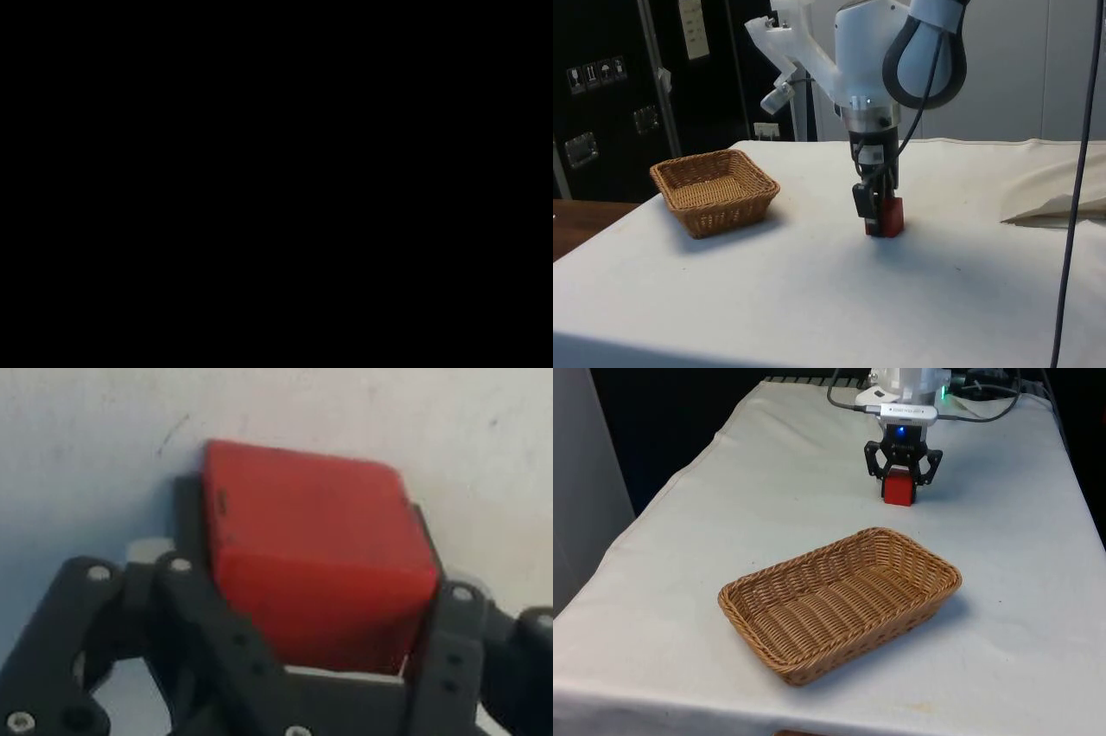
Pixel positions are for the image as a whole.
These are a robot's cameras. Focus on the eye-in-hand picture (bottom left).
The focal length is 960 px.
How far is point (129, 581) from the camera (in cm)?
20.4
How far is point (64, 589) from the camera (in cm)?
19.4
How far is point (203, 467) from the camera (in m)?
0.248
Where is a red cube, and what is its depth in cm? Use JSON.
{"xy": [313, 555], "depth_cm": 20.1}
